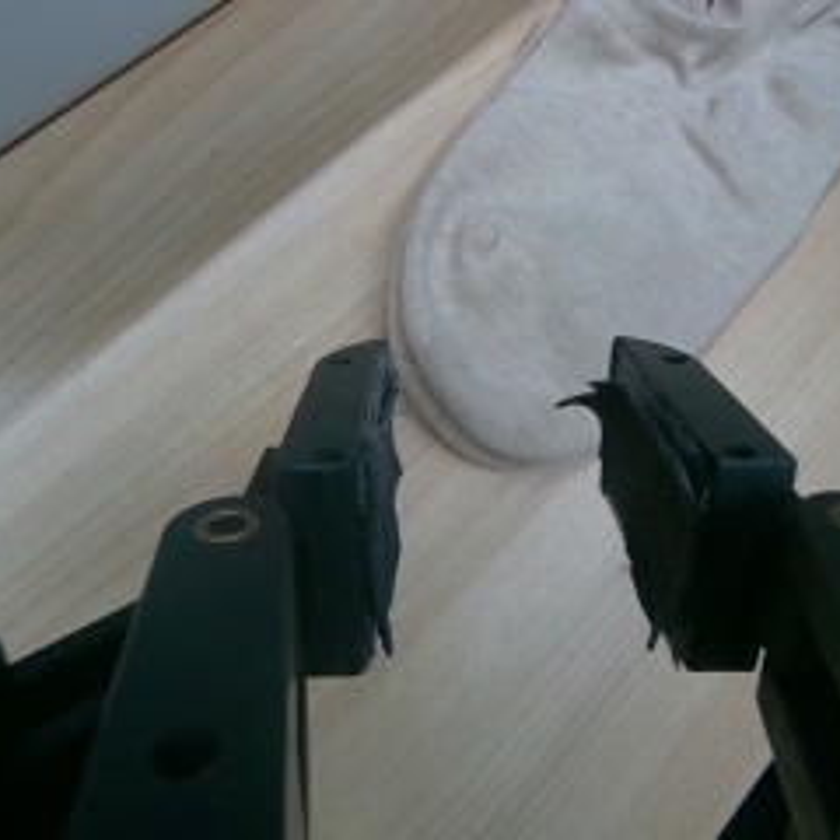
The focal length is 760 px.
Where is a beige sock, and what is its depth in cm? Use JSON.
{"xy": [624, 187], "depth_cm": 19.7}
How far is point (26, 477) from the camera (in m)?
0.152
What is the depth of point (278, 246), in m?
0.172
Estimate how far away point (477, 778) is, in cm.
16.3
